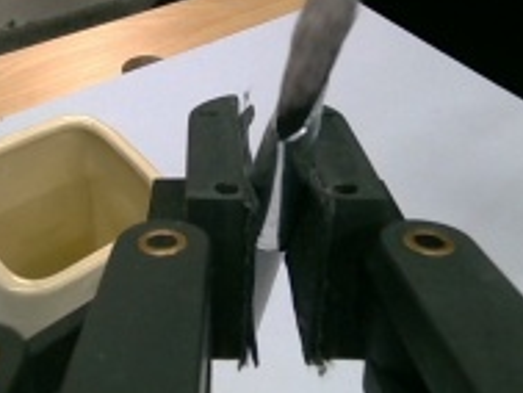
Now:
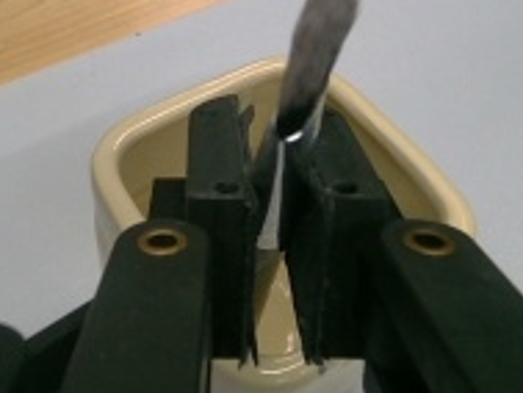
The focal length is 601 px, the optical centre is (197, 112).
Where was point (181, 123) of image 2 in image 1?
[2, 159]
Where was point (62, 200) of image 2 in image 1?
out of view
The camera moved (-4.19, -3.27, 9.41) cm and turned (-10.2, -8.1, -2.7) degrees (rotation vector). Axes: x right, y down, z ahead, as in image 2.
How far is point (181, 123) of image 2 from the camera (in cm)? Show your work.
Match in image 1: (2, 159)
Lens distortion: small
Without the rotation = (2, 159) rotated by (10.2, 8.1, 2.7) degrees = (93, 45)
Disparity in x = 93 - 181 = -88 px
Pixels from centre = 93 - 197 = -104 px
Depth = (focal length * move right - pixels from centre * move ahead) / disparity = (601 * (-4.19) - (-104) * 9.41) / (-88) = (-2518.19 - (-978.64)) / (-88) = -1539.55 / (-88) = 17.5 cm
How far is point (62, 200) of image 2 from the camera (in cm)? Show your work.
Match in image 1: out of view, so can't triangulate
Depth ≈ 26.8 cm
